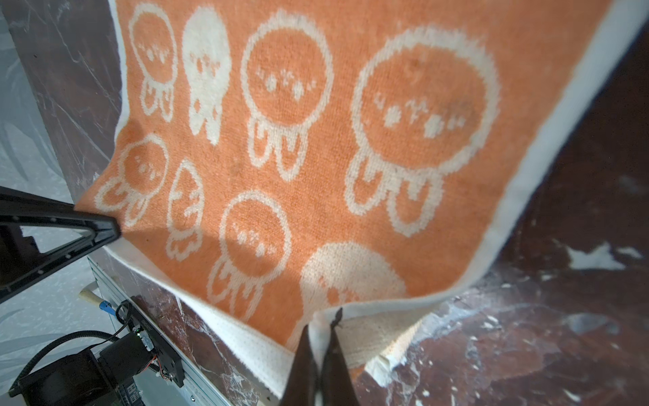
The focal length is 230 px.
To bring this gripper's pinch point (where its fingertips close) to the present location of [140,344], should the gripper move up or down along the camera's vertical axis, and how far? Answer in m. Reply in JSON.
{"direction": "down", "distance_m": 0.176}

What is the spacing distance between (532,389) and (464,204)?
8.2 cm

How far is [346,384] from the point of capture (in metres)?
0.063

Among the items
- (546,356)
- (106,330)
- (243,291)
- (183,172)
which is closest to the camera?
(546,356)

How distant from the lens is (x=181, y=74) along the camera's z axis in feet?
0.469

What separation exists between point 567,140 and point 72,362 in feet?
1.877

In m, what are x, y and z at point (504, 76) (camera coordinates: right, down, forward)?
(0.056, -0.036, 0.068)

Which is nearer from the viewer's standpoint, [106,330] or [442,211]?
[442,211]

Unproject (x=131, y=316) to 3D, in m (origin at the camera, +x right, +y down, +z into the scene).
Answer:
(-0.349, 0.198, 0.430)

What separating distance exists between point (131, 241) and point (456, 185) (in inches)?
8.07

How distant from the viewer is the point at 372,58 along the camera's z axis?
0.280 ft

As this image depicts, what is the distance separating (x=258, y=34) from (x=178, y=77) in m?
0.070

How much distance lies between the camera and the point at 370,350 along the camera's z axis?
0.086 metres

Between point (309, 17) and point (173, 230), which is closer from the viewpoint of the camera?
point (309, 17)

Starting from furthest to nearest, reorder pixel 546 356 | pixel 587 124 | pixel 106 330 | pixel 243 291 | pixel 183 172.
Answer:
1. pixel 106 330
2. pixel 183 172
3. pixel 243 291
4. pixel 546 356
5. pixel 587 124

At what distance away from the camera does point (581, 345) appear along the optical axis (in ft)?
0.267

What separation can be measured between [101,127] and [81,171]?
0.574 ft

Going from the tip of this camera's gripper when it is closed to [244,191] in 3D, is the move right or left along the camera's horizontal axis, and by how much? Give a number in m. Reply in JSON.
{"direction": "left", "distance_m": 0.041}

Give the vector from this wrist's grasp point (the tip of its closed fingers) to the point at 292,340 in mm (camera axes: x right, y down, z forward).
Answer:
(-10, 11, 15)

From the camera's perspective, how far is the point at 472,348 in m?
0.103

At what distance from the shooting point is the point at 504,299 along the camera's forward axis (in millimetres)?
90

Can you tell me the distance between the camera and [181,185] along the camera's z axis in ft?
0.519

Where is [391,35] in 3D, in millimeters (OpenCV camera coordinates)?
(26, -56, 80)

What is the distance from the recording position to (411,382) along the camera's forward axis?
12.8 cm

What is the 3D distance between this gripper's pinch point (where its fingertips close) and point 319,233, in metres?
0.041

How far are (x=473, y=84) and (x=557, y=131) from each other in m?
0.027

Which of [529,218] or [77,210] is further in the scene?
[77,210]
